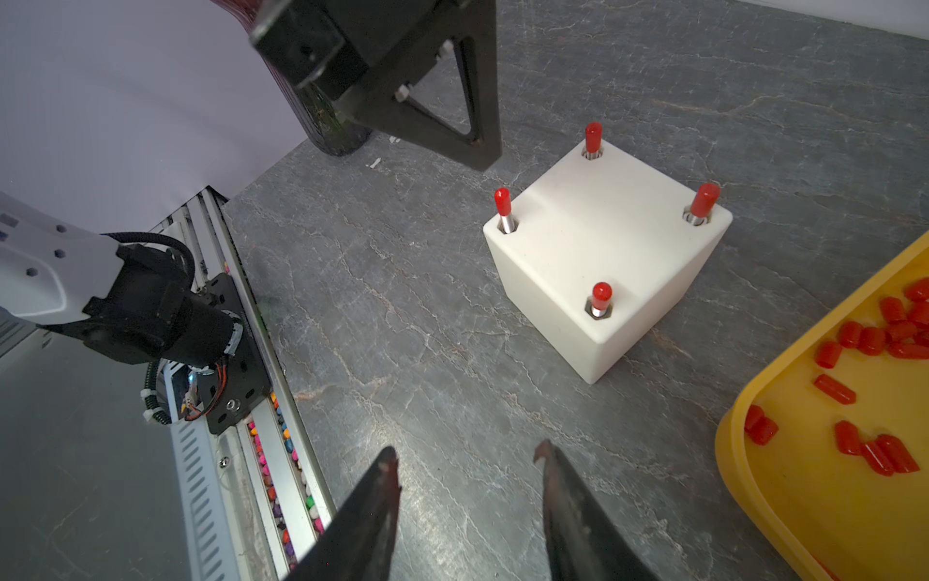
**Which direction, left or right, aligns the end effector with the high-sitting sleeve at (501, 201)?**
Right

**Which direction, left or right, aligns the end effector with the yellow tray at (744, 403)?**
Right

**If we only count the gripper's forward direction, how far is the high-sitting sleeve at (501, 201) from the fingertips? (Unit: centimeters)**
13.9 centimeters

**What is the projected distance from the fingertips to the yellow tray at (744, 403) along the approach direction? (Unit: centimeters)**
7.5 centimeters

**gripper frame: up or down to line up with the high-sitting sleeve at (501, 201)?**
Up

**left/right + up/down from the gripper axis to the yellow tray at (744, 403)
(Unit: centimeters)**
Right: 15.5 centimeters, then down: 5.1 centimeters

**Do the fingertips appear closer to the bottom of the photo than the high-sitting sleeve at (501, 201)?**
Yes

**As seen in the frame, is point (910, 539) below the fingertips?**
Yes

